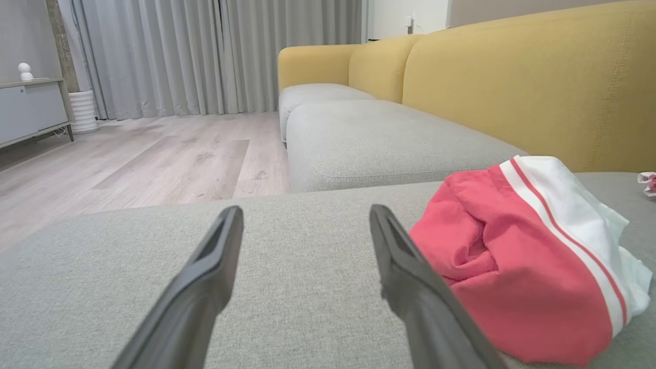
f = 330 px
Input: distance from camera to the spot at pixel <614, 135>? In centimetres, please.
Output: 68.9 cm
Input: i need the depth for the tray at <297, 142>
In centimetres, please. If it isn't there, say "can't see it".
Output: can't see it
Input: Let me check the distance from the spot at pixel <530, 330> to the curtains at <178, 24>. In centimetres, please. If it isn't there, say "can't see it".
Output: 383.5 cm
